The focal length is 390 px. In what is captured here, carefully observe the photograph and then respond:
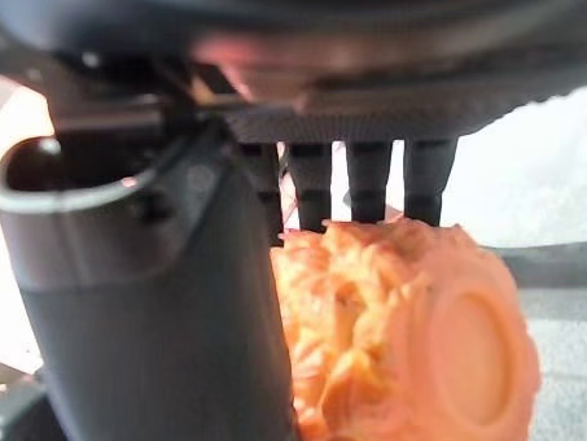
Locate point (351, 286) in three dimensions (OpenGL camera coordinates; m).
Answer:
(0.016, -0.017, -0.102)

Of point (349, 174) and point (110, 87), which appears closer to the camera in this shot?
point (110, 87)

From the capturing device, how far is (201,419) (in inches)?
2.26

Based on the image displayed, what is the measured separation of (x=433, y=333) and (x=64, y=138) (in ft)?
0.276

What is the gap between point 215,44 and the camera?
0.048 m

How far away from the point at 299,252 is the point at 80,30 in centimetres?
8.2

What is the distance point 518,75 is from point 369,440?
3.17 inches

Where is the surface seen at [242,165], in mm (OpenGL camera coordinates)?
(-7, 8, -58)

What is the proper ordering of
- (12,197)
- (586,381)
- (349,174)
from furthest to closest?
1. (586,381)
2. (349,174)
3. (12,197)

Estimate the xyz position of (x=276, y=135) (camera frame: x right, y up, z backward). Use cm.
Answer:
(-0.3, 1.5, -7.3)

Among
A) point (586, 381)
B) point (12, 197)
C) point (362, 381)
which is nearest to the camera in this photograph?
point (12, 197)

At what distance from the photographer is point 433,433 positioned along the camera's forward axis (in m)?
0.090

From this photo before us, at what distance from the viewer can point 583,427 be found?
0.529 ft

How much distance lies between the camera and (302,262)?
116mm

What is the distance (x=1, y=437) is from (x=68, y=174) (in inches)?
4.84

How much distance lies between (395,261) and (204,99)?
0.068 metres

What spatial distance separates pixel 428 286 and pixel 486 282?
0.070 ft

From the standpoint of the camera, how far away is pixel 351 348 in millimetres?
94

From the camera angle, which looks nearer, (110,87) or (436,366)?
(110,87)

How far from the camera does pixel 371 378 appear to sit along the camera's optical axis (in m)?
0.087

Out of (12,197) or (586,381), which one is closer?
(12,197)

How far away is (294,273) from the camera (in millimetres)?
115

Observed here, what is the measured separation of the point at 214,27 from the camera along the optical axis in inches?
1.83
